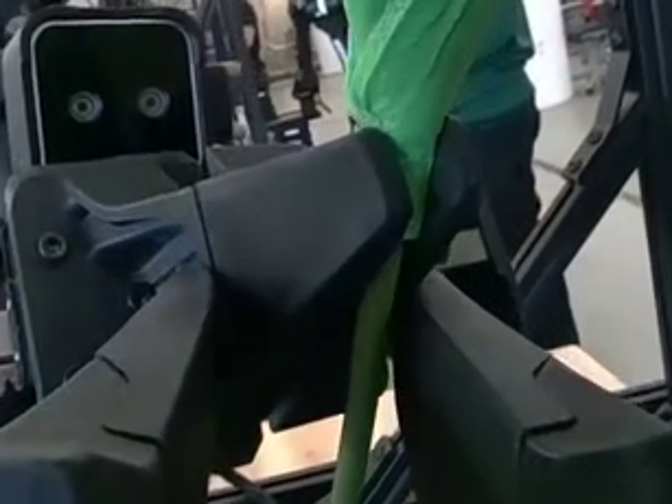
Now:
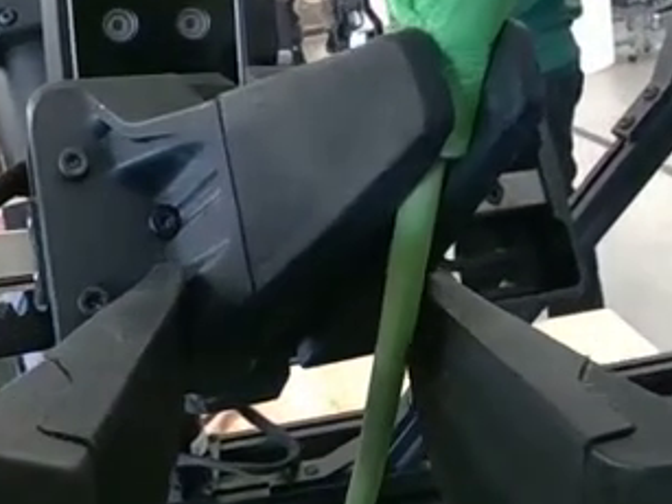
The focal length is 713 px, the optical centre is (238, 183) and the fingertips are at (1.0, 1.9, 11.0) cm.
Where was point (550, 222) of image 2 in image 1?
[496, 277]
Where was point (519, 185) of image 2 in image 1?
[465, 244]
